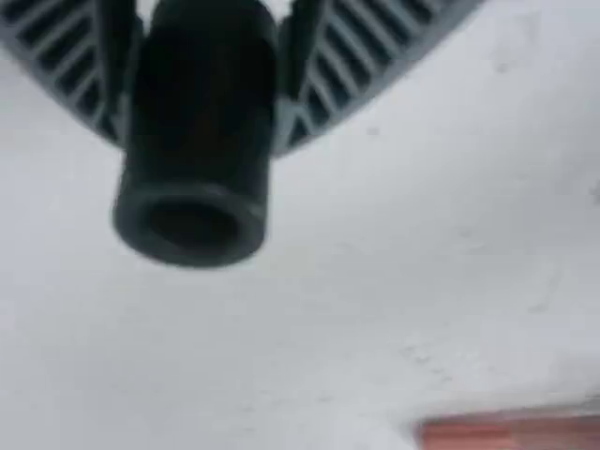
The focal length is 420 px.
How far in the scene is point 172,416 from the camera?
0.199 m

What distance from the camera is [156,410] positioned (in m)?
0.200

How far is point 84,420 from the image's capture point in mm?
200
